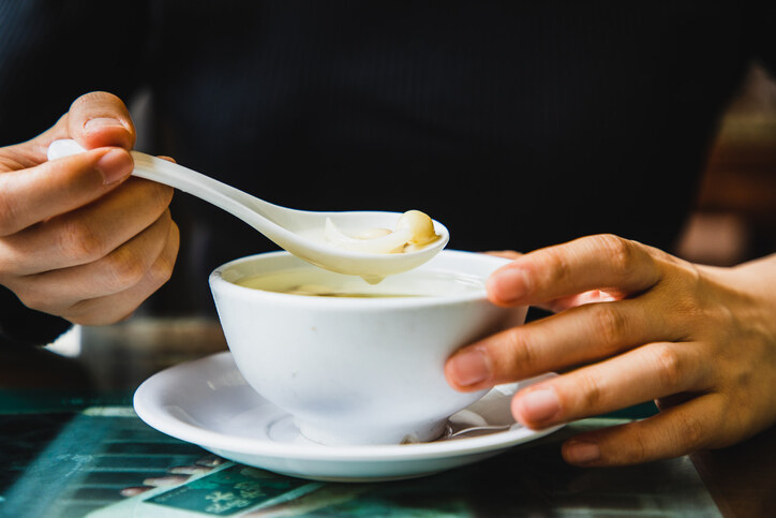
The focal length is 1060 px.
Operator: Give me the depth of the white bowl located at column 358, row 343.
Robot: 33.7 centimeters.
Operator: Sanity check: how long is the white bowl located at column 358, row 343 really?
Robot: 9.7 centimeters.
